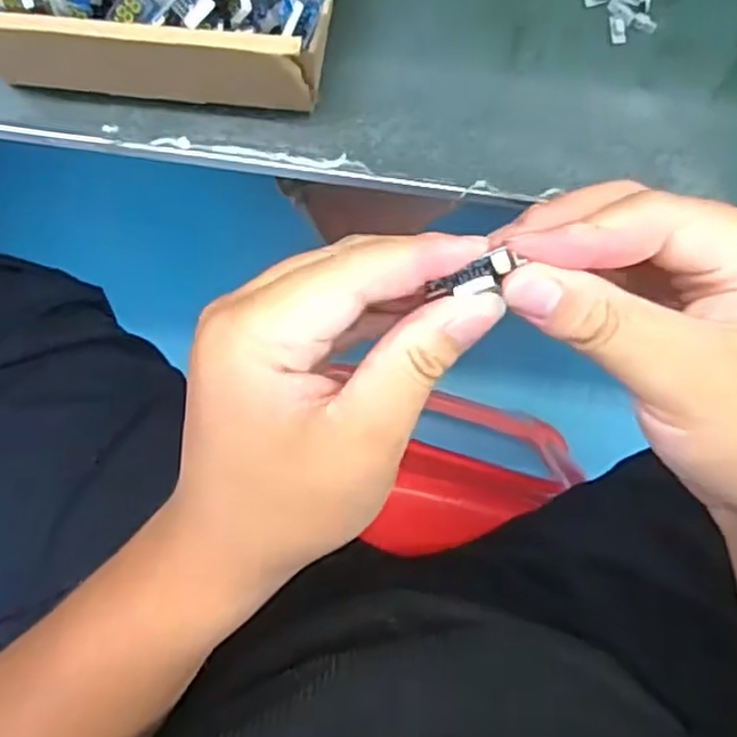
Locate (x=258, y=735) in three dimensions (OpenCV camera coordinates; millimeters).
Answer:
(-44, 140, 290)

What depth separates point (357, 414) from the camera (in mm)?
221

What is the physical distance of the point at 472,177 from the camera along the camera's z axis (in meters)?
0.292

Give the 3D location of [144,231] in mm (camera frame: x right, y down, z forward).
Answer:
(-452, -280, 1410)

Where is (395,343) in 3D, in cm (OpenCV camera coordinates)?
(0.7, -0.9, 22.9)

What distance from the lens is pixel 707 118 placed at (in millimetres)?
293

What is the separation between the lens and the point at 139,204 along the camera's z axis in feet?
4.566

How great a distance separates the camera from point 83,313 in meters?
0.536

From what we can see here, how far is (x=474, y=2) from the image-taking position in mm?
294

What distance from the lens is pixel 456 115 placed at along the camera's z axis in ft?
0.965

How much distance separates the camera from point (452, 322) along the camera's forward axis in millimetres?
230

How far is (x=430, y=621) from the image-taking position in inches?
13.65
